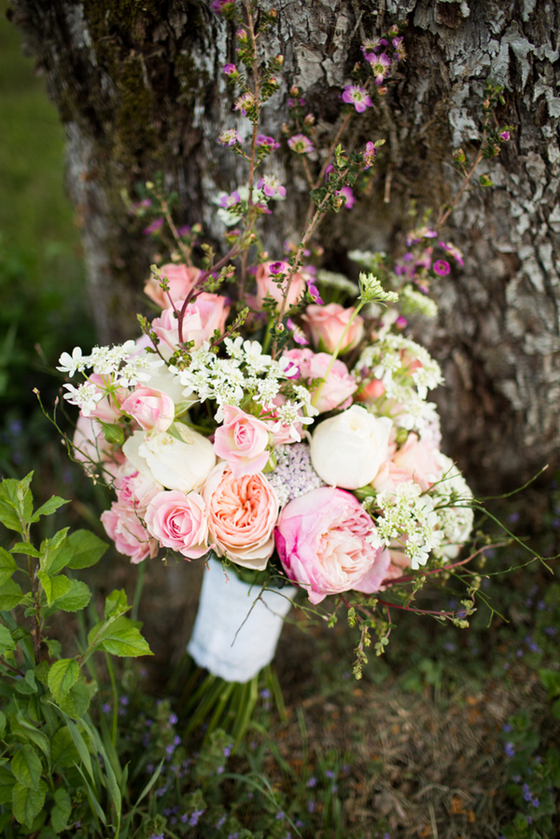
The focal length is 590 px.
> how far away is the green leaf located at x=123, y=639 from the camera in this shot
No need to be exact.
Somewhere near 447 millimeters.
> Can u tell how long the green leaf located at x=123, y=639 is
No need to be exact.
Around 49 millimeters, longest side.
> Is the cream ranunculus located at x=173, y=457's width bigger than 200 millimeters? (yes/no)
no
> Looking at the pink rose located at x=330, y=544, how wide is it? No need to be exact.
Somewhere near 93 millimeters.
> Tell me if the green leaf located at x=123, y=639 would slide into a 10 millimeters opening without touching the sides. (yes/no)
no
